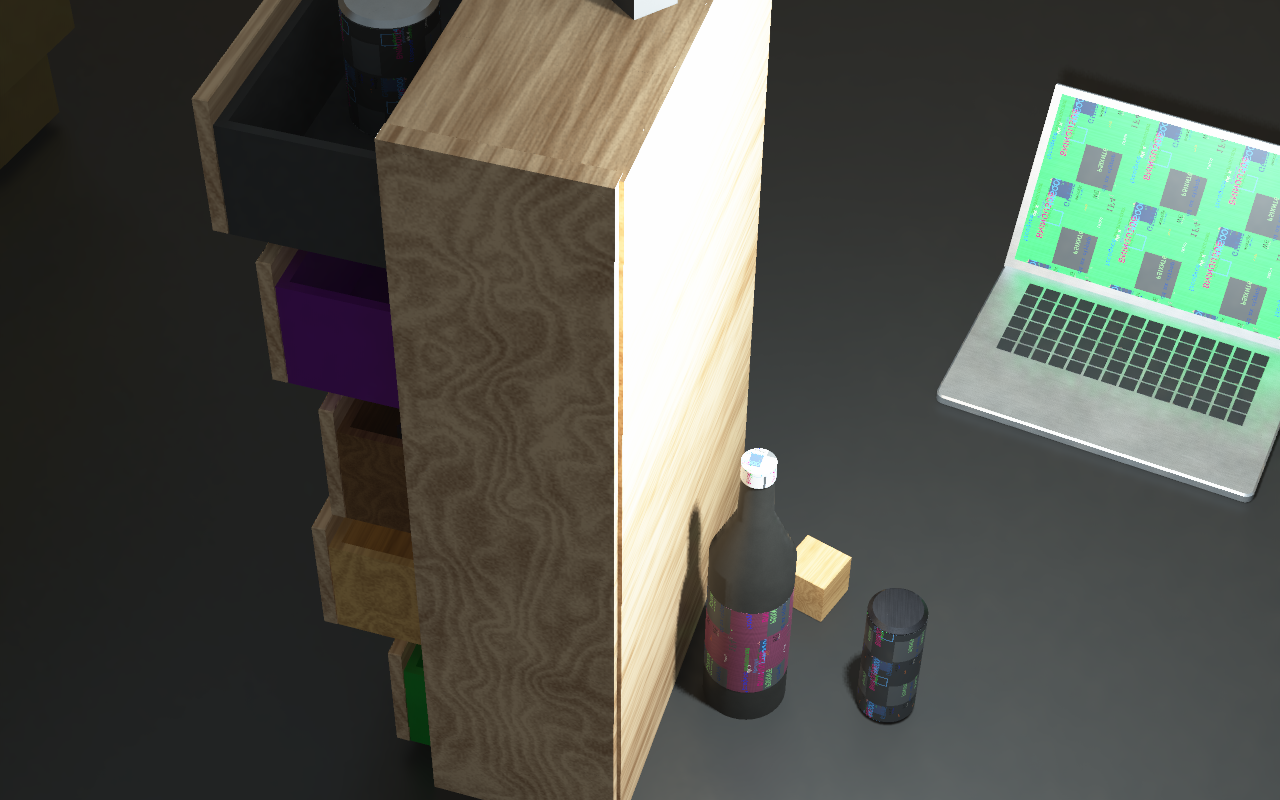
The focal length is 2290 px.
Work out which of the bottle seen at column 749, row 599 and the can seen at column 384, row 53 is closer to the camera. The can.
i need the depth for the laptop seen at column 1138, row 297 Roughly 2.45 m.
The spot at column 1111, row 725 is how far from the camera? Roughly 2.08 m.
I'm trying to tell which is farther from the camera, the spot at column 1180, row 71 or the spot at column 805, row 459. The spot at column 1180, row 71.
